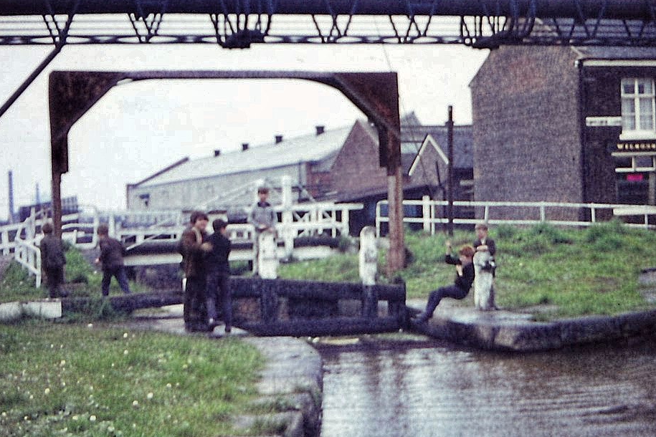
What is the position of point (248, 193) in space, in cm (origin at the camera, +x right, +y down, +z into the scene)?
(-420, -131, 4962)

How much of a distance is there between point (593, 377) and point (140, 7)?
326 inches

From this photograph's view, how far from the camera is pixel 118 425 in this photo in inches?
267

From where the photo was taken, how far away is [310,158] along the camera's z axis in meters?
50.1

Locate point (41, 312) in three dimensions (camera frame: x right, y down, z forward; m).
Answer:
(-4.57, 1.50, 15.11)

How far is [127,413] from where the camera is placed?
23.7 feet

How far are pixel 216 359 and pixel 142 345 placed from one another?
133cm

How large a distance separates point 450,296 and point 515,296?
225 cm

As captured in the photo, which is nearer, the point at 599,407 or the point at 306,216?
the point at 599,407

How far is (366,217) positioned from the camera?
38.9 metres

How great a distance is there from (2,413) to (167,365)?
2.82 metres

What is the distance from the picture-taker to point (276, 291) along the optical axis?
15651mm

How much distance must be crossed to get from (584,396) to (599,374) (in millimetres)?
1465

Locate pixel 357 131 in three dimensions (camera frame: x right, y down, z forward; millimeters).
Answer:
(1569, -4646, 49827)

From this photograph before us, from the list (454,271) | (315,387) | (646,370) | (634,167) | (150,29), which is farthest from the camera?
(634,167)

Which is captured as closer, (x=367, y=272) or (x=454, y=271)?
(x=367, y=272)

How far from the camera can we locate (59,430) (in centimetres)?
656

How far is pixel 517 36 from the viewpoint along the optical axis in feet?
49.0

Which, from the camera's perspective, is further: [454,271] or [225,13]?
[454,271]

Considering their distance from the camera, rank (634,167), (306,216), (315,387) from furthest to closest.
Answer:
1. (634,167)
2. (306,216)
3. (315,387)

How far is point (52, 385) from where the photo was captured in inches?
324

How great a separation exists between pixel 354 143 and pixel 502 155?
16.2 metres

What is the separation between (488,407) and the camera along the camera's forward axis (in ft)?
31.1
